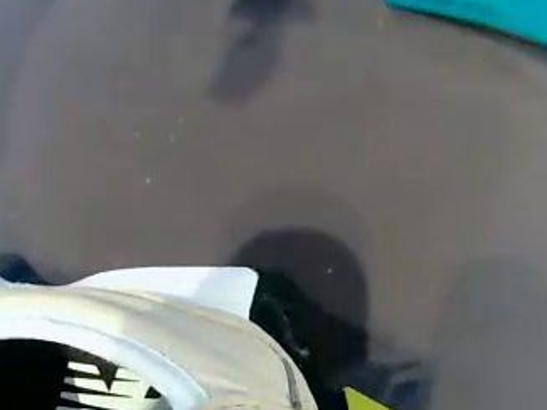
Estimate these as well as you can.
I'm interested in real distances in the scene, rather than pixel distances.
The distance of pixel (374, 244) from pixel (488, 113) is about 103 millimeters.
Pixel (152, 365) and pixel (488, 113) differ in depth, and the closer of them is pixel (152, 365).
From pixel (522, 256) to pixel (302, 294) it is 122 millimeters.
The actual distance between pixel (61, 182) and pixel (152, 365) is close to 151 millimeters.
Pixel (302, 294) lies at roughly 159 millimeters from the camera.
From where the picture was taken, pixel (374, 244) is about 161 millimeters away.
The camera's distance to pixel (61, 182) comes out to 175 millimeters.
